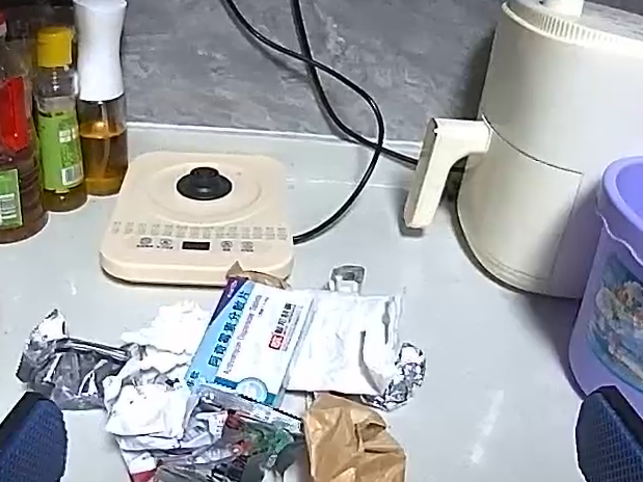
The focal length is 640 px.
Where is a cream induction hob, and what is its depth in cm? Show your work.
Location: (201, 233)
Endpoints: (110, 219), (289, 219)
Span in pixels = 289 − 110 = 179 px
Physical span ≈ 16.9 cm
Depth = focal length × physical span / span in pixels = 640 × 16.9 / 179 = 60.4 cm
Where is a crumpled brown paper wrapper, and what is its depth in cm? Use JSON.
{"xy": [355, 455], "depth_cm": 34.5}
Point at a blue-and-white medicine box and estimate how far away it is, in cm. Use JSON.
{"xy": [247, 347], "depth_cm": 42.6}
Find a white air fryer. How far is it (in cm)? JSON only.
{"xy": [588, 144], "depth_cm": 49.3}
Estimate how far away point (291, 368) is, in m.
0.42
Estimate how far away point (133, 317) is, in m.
0.50
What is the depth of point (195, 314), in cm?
49.8
